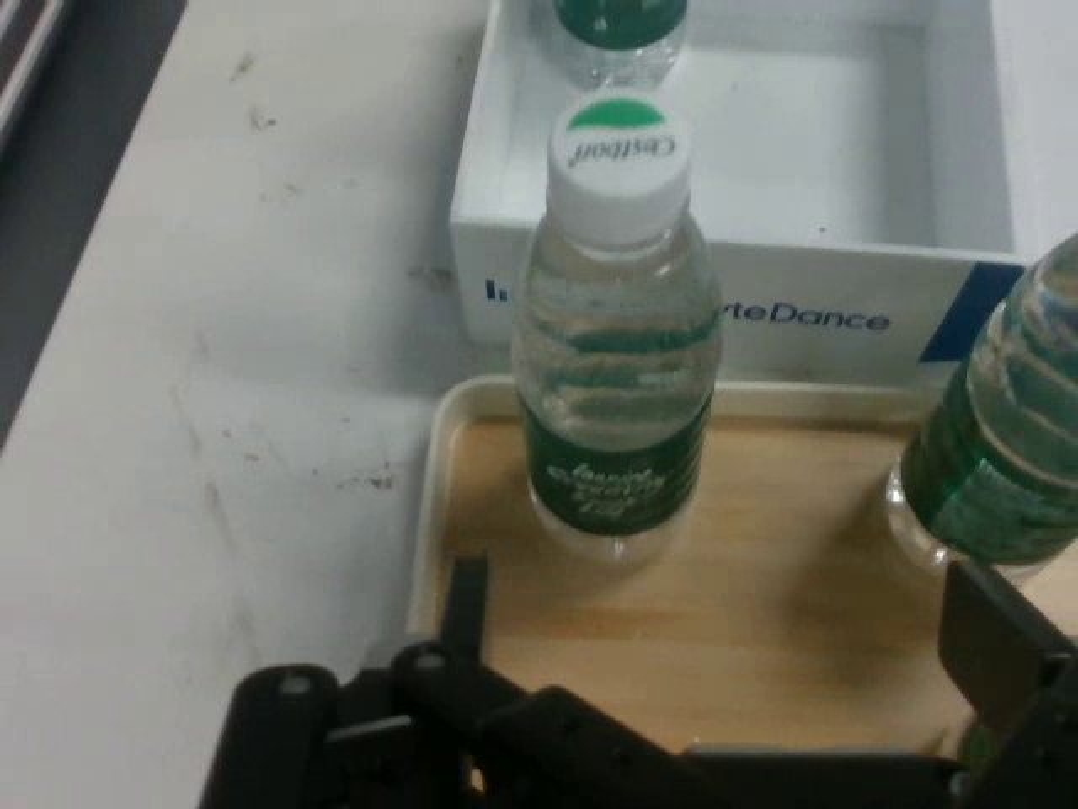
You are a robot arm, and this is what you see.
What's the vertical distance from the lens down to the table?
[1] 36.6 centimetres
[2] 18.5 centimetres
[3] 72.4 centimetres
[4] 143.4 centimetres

[1]

